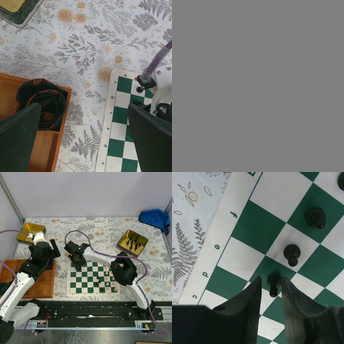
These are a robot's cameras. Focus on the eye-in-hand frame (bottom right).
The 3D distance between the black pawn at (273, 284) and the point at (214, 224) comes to 0.079 m.
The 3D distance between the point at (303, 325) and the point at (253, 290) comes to 0.058 m.
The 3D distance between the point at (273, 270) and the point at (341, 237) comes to 0.072 m.
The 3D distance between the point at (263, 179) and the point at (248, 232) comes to 0.046 m.
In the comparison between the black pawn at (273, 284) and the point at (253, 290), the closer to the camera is the point at (253, 290).
